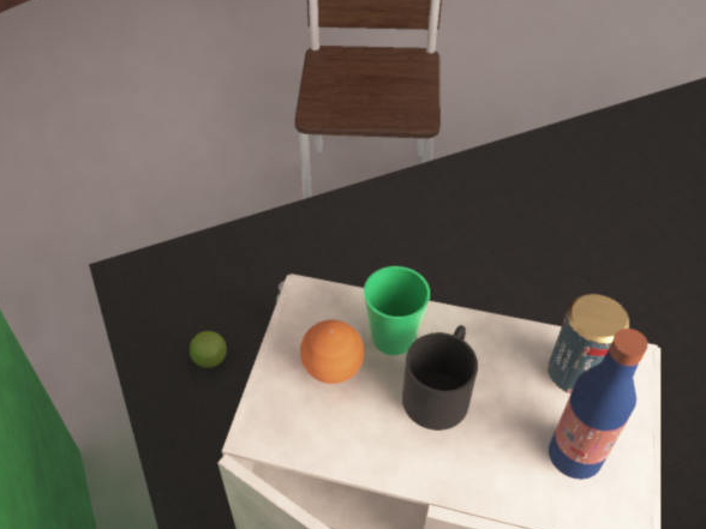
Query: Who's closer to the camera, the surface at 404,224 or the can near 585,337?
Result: The can near 585,337
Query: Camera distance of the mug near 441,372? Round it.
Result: 100 cm
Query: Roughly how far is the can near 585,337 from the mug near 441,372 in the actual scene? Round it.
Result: 18 cm
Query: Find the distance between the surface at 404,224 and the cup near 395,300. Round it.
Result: 75 cm
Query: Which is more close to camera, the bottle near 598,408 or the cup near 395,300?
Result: The bottle
